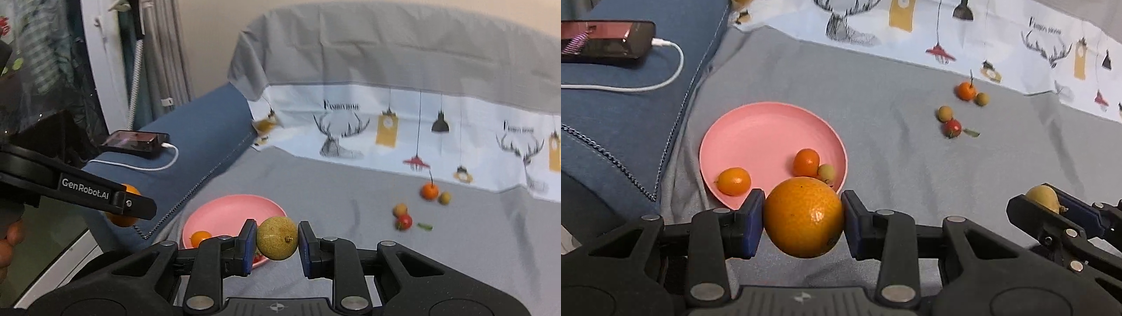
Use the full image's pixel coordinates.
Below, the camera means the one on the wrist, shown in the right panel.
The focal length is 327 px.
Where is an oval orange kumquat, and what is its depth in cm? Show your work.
Pixel: (734, 181)
Opposite edges: (715, 182), (751, 182)
Span in pixels = 751 − 715 = 36 px
Real span ≈ 4.5 cm
Distance = focal length × real span ÷ span in pixels = 327 × 4.5 ÷ 36 = 40.9 cm
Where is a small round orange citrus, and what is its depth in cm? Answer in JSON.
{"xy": [806, 161], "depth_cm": 42.4}
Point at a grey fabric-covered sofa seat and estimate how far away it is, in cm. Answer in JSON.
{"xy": [857, 97], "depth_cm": 58.5}
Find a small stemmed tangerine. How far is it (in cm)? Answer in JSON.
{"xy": [966, 90], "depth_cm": 60.8}
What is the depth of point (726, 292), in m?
0.060
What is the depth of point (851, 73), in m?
0.629
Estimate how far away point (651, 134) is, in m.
0.349
